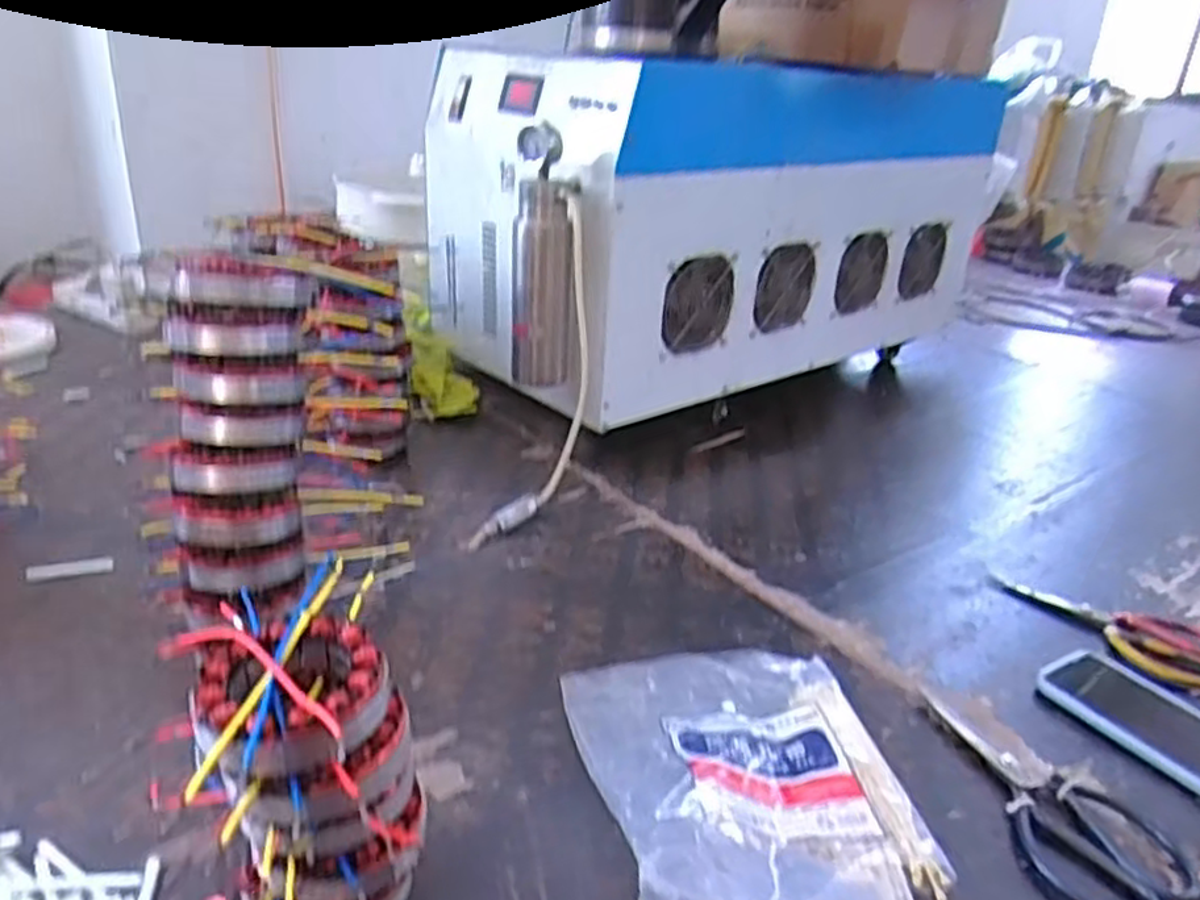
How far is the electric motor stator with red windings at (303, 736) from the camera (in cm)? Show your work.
Edge pixels: (193, 694), (391, 694)
True span: about 9.4 cm
Span in the image = 391 - 193 = 198 px
Focal length: about 870 px
Distance from the camera = focal length * true span / span in the image = 870 * 9.4 / 198 = 41.3 cm
